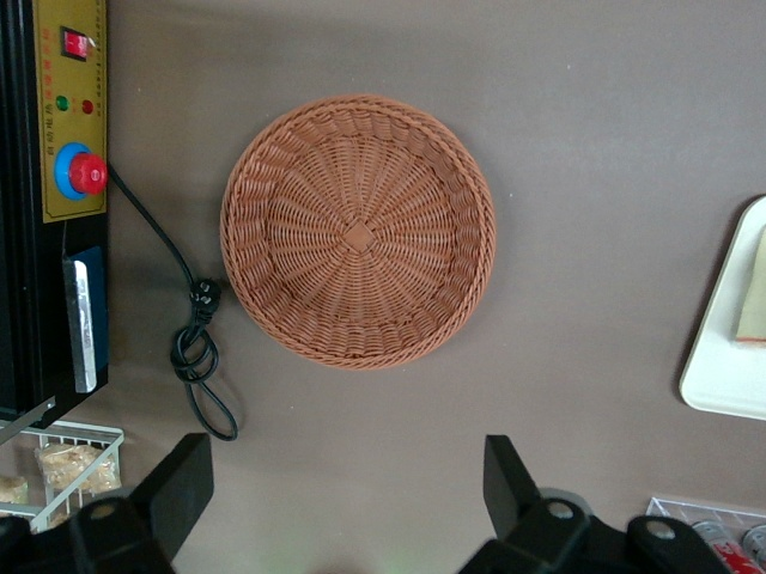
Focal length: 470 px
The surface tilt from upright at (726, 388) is 89°.
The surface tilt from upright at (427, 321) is 30°.
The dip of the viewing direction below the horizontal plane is 74°.
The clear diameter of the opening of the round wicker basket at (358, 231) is 27.4 cm.
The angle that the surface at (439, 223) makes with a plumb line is 82°.
